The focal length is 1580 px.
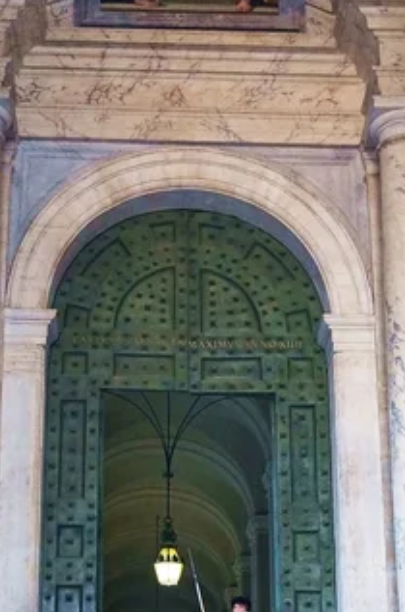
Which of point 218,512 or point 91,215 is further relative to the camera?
point 218,512

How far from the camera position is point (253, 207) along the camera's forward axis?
450 inches

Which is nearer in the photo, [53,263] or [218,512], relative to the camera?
[53,263]

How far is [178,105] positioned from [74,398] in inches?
88.7

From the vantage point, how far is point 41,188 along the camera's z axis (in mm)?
11290

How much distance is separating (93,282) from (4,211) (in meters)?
0.98

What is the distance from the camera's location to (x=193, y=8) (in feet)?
38.4

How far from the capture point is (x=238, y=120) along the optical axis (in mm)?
11435

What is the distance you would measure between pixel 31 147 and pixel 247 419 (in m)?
5.20

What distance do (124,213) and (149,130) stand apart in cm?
64

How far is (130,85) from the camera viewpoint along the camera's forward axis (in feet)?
37.6

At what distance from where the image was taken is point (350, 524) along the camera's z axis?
10.6 metres

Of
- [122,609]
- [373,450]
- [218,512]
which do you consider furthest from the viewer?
[122,609]

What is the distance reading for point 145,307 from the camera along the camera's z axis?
38.2 feet

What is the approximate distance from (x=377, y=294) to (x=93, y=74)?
260cm

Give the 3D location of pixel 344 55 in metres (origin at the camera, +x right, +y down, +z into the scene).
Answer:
(1.04, -1.84, 11.48)

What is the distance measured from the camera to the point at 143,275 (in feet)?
38.4

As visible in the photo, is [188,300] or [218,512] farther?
[218,512]

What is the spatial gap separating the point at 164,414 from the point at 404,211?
7155 mm

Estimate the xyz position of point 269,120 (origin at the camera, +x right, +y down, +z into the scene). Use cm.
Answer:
(48, -135, 1144)

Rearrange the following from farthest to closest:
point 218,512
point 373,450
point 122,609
1. point 122,609
2. point 218,512
3. point 373,450

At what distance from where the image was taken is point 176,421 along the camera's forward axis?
17577 mm

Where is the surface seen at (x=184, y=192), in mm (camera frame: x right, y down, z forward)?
(-133, -827, 11452)
